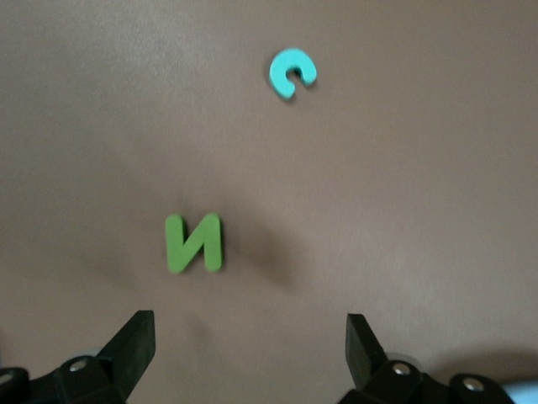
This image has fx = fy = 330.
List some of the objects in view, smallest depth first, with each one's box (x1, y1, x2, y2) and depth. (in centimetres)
light blue object: [269, 48, 317, 99], 17.8 cm
green letter n: [166, 213, 223, 274], 18.3 cm

